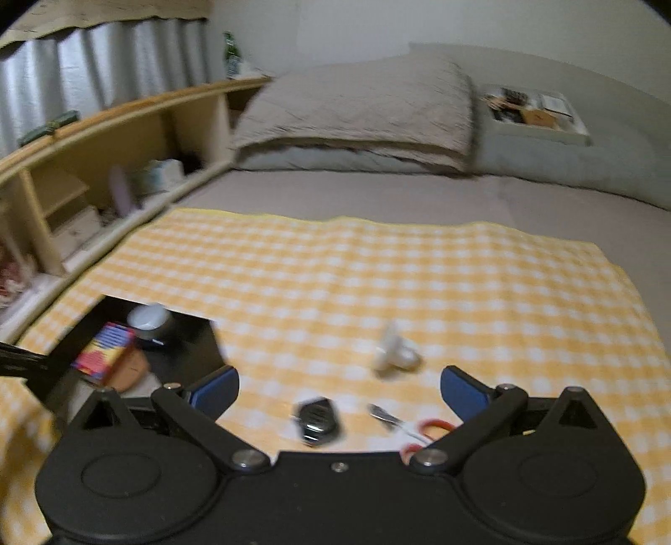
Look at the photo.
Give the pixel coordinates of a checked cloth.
(378, 273)
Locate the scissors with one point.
(420, 428)
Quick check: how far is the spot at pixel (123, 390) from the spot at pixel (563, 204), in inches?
36.4
